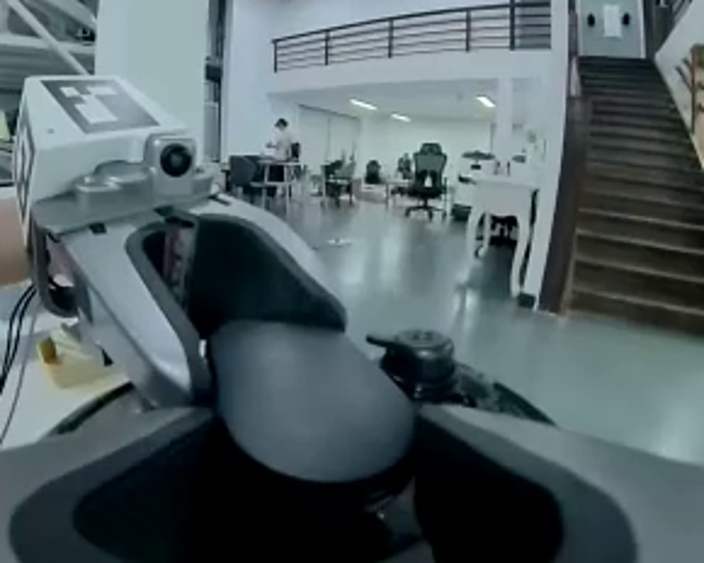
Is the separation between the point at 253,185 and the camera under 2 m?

Nope

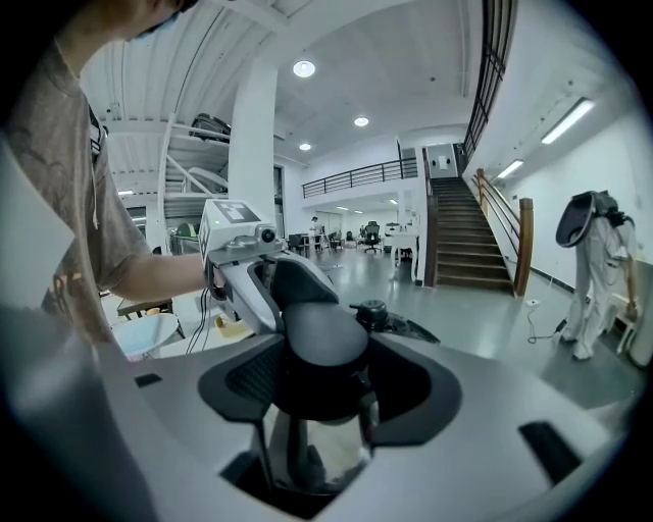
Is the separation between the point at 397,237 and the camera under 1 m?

Nope

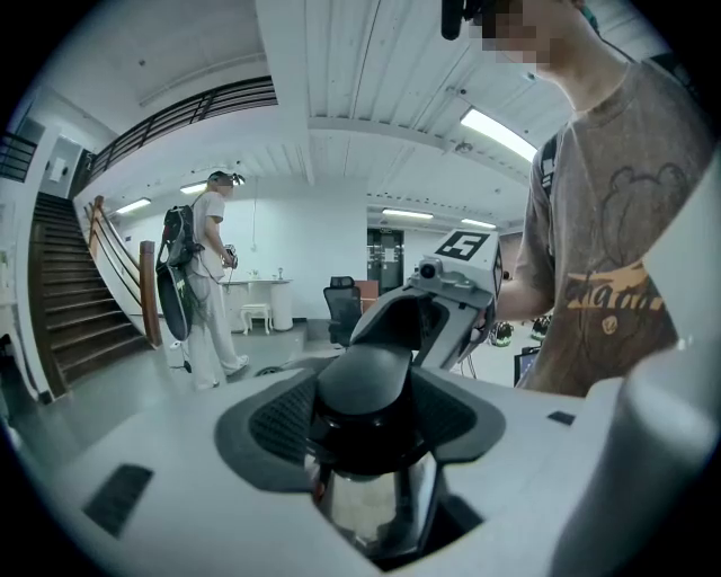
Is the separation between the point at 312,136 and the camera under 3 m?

Yep

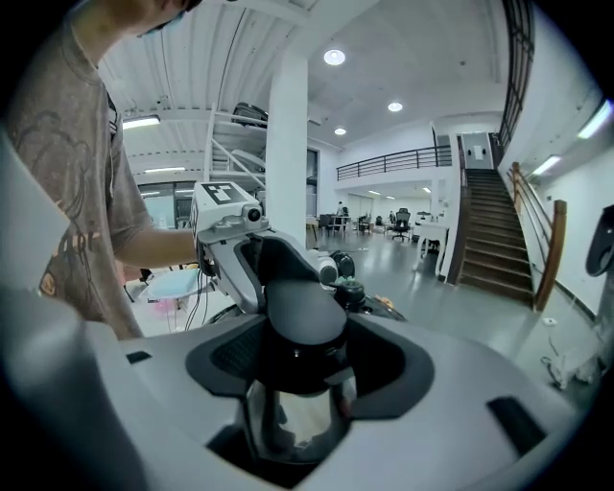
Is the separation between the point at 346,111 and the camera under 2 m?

Nope

